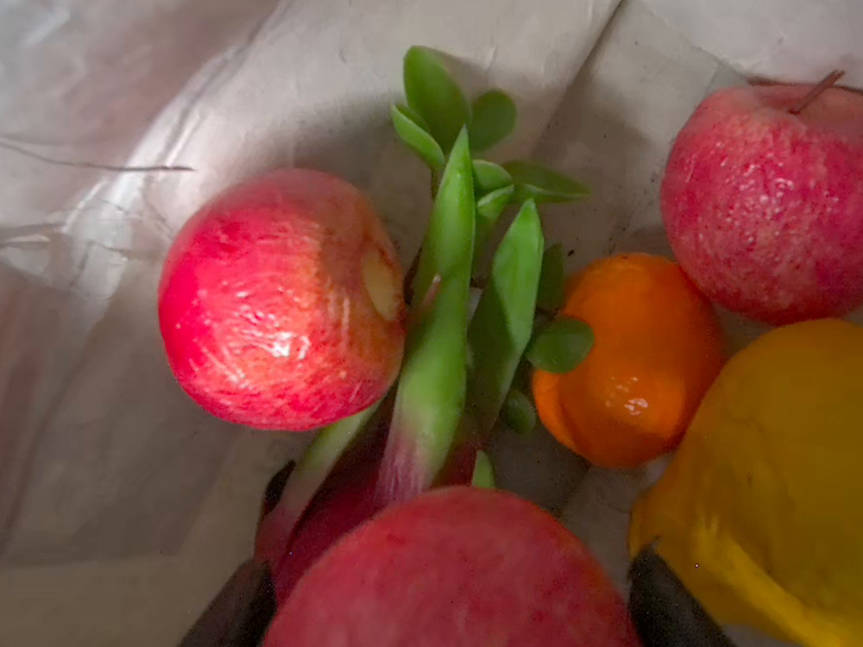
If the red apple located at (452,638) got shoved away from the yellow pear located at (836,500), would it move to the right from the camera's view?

No

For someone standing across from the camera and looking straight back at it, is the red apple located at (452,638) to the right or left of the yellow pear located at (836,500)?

Right

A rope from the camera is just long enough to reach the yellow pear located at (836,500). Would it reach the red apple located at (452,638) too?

Yes

